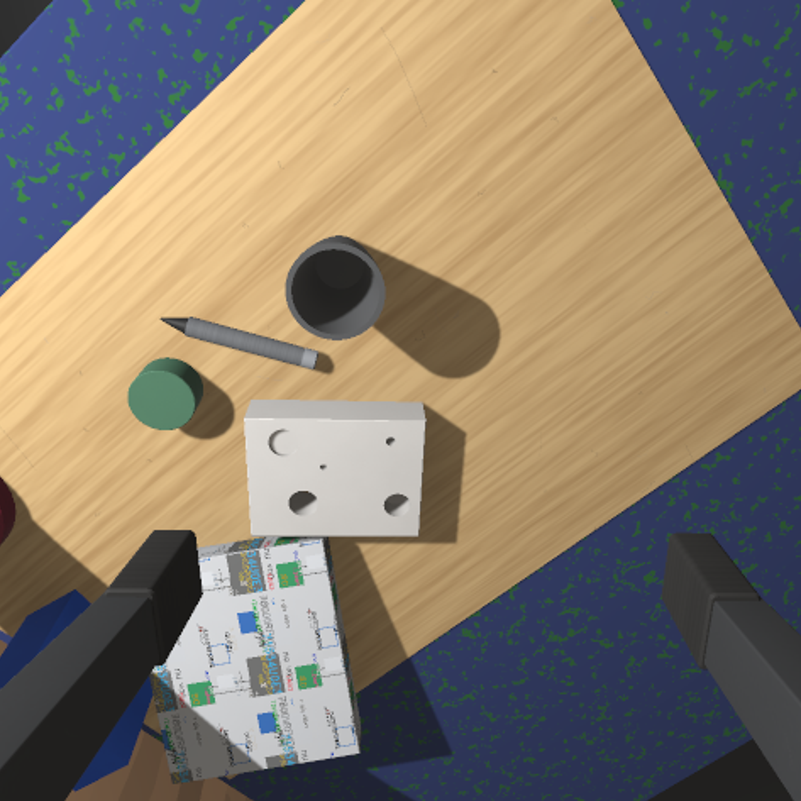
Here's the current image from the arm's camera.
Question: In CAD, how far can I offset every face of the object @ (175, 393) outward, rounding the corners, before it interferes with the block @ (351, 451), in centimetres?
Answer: 3.1

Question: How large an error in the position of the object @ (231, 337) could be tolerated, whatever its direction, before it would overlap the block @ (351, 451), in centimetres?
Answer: 2.5

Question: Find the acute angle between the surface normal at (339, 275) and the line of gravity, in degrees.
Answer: 0

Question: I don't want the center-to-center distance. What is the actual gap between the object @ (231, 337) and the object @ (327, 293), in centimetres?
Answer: 3.9

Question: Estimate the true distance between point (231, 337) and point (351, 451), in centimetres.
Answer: 10.5

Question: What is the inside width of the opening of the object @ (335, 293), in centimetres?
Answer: 4.6

